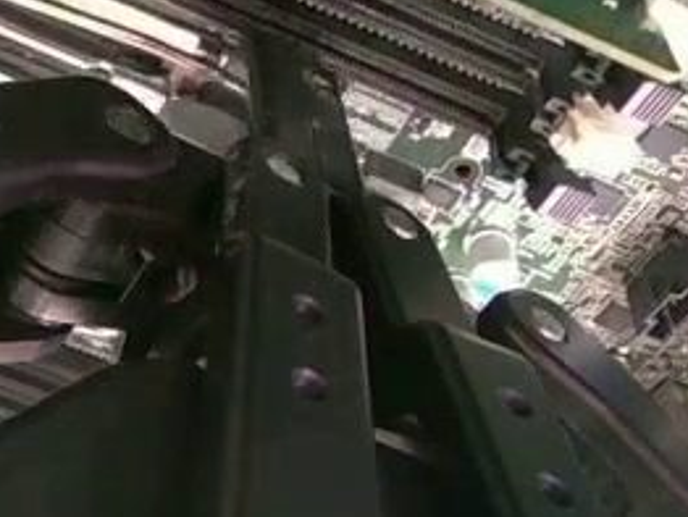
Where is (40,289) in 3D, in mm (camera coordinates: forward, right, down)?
(107, -32, 3)

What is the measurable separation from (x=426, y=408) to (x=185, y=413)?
25mm

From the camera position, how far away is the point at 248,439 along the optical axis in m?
0.07

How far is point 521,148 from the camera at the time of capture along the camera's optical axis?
0.16 metres

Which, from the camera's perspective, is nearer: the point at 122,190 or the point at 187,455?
the point at 187,455

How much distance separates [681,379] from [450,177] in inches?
2.60

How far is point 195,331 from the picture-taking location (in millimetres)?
97

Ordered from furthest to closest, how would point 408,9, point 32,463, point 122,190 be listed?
point 408,9
point 122,190
point 32,463

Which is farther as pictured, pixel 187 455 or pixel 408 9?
pixel 408 9

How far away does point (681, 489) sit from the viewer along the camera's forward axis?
107mm

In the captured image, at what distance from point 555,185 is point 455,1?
0.03 m

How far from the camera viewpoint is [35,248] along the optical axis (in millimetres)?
106

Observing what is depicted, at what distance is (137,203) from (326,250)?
0.81 inches

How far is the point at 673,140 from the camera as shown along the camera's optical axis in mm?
171

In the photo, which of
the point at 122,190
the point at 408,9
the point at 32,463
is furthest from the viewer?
the point at 408,9

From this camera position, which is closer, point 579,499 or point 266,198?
point 579,499

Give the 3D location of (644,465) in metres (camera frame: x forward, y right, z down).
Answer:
(0.109, 0.029, 0.020)

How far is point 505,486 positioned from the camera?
8.5cm

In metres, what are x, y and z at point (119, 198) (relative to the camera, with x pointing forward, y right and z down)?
(0.105, -0.023, -0.006)

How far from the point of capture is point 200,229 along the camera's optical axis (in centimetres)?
11.5

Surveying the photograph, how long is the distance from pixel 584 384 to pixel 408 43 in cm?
6.5

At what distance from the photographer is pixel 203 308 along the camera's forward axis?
9.8cm

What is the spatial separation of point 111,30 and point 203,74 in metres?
0.02
